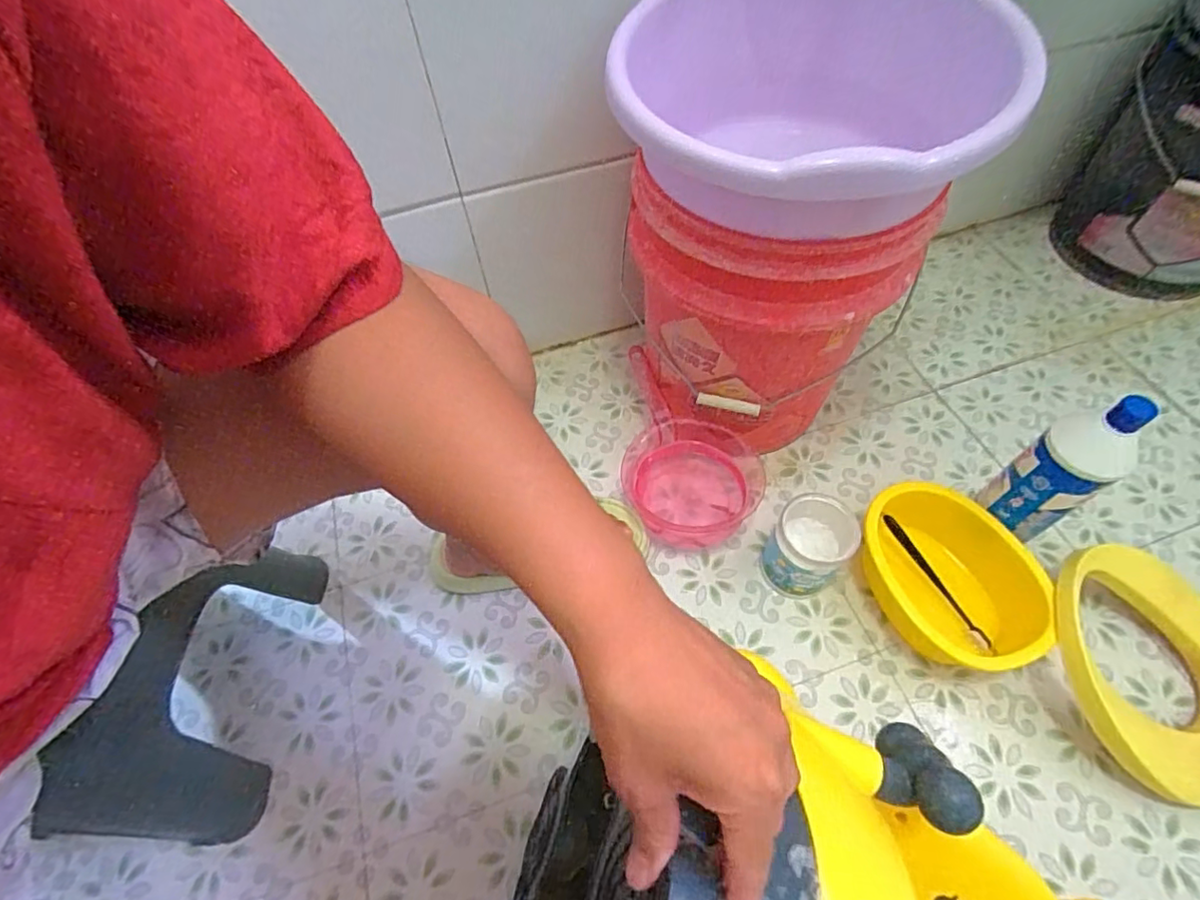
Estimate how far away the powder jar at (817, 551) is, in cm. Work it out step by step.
Edges: (843, 503), (773, 586)
Real size ≈ 12.7 cm
Apparent size = √((843 - 773)² + (586 - 503)²) = 109 px
Focal length ≈ 560 px
Distance from the camera = focal length × real size / apparent size = 560 × 12.7 / 109 = 65.2 cm
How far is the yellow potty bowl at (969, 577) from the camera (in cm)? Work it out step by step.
Edges: (872, 500), (1034, 661)
Real size ≈ 26.1 cm
Apparent size = √((1034 - 872)² + (661 - 500)²) = 228 px
Distance from the camera = focal length × real size / apparent size = 560 × 26.1 / 228 = 64.1 cm
